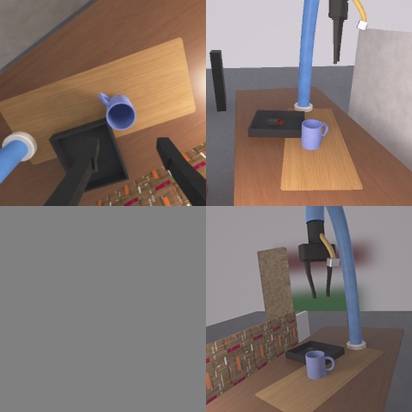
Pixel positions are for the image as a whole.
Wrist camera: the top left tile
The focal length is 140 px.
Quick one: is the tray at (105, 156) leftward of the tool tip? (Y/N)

Y

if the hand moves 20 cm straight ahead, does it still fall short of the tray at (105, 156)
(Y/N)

Y

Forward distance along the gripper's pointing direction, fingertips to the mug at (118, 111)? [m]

0.28 m

